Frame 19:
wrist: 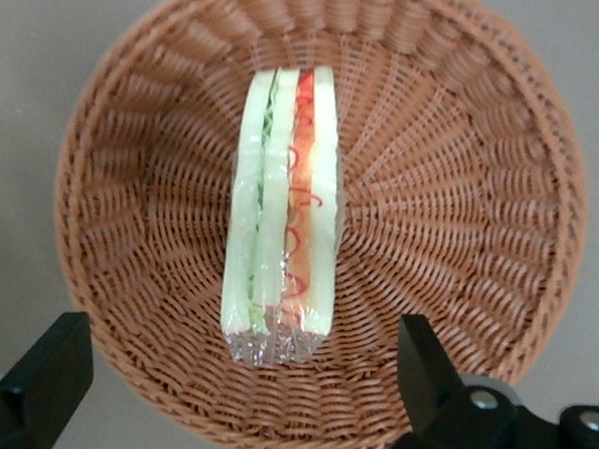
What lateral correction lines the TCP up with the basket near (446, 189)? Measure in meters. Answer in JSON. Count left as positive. {"left_m": -0.110}
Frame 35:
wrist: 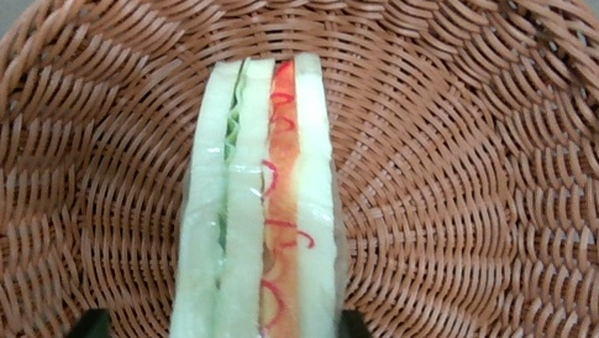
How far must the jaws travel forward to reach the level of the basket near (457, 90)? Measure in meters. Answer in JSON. {"estimate_m": 0.072}
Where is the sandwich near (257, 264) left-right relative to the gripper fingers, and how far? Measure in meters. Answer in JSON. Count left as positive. {"left_m": -0.010}
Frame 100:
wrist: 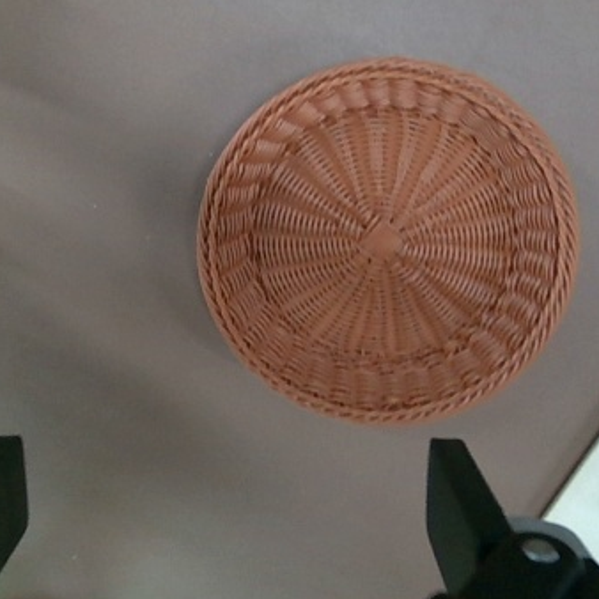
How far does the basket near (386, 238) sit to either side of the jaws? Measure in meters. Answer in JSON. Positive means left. {"left_m": -0.101}
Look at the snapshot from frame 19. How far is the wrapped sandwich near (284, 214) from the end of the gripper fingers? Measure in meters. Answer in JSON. {"estimate_m": 0.080}
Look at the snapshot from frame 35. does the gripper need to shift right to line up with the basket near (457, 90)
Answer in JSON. {"estimate": true}
